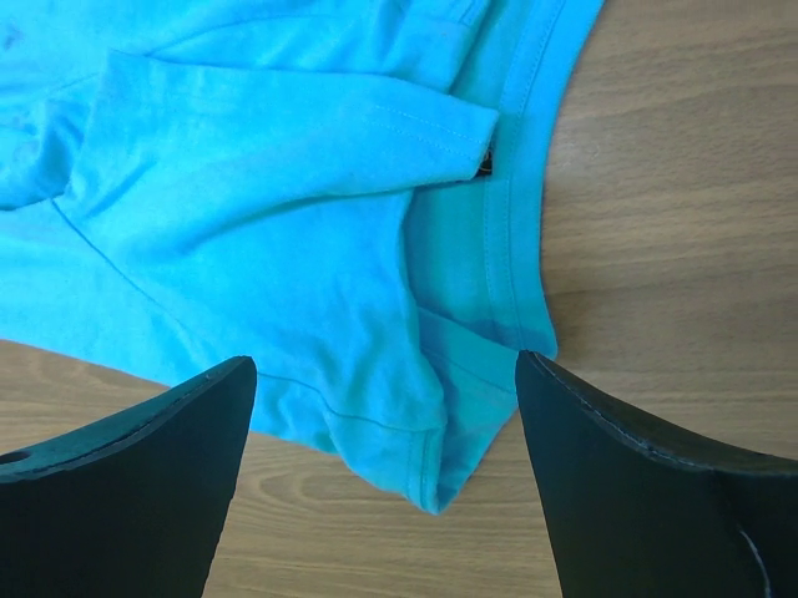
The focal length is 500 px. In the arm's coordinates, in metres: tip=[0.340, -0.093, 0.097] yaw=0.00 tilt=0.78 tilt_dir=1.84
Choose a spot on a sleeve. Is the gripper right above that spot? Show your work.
Sleeve: pixel (178, 133)
Spot straight below the gripper: (422, 333)
Offset right in the picture ≈ -0.105 m
Offset up in the picture ≈ 0.084 m
Picture right, in the arm's axes = (cos(yaw), sin(yaw)) = (cos(0.00), sin(0.00)) = (1.000, 0.000)
Picture up, in the arm's axes = (-sin(yaw), cos(yaw)) = (0.000, 1.000)
Move = offset right × picture right + offset up × picture up = -0.105 × (1.000, 0.000) + 0.084 × (0.000, 1.000) = (-0.105, 0.084) m
Goal = tip + move = (0.340, -0.093) + (-0.105, 0.084) = (0.235, -0.009) m
Length of the move = √((-0.105)² + 0.084²) = 0.134 m
Lined up (within 0.02 m)? 0.134 ≥ 0.02, so no
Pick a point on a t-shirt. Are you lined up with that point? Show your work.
T-shirt: pixel (237, 177)
Spot straight below the gripper: (422, 333)
Offset right in the picture ≈ -0.077 m
Offset up in the picture ≈ 0.064 m
Picture right, in the arm's axes = (cos(yaw), sin(yaw)) = (cos(0.00), sin(0.00)) = (1.000, 0.000)
Picture up, in the arm's axes = (-sin(yaw), cos(yaw)) = (0.000, 1.000)
Move = offset right × picture right + offset up × picture up = -0.077 × (1.000, 0.000) + 0.064 × (0.000, 1.000) = (-0.077, 0.064) m
Goal = tip + move = (0.340, -0.093) + (-0.077, 0.064) = (0.263, -0.029) m
Length of the move = √((-0.077)² + 0.064²) = 0.100 m
Lined up (within 0.02 m)? 0.100 ≥ 0.02, so no
